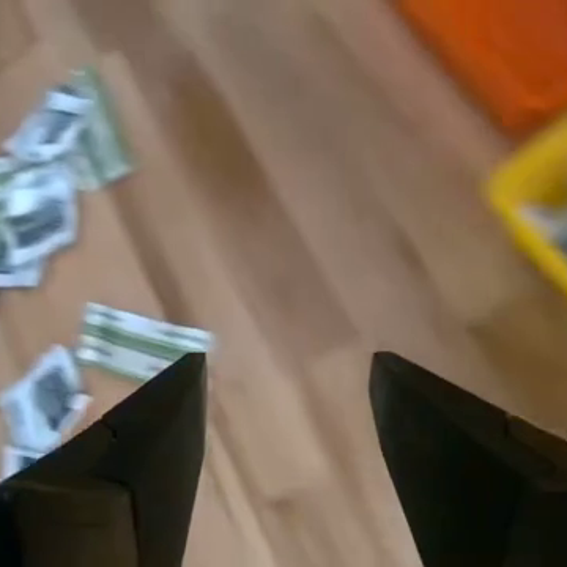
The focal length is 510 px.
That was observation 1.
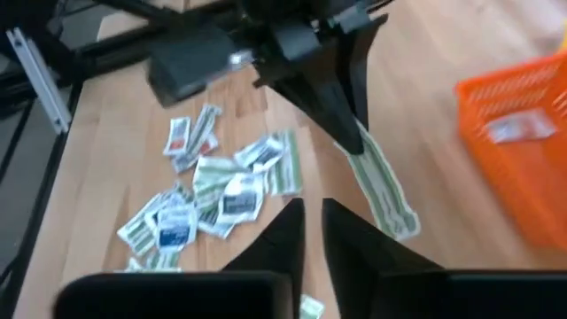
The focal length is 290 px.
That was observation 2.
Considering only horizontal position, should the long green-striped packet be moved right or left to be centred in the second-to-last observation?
right
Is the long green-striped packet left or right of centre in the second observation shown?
right
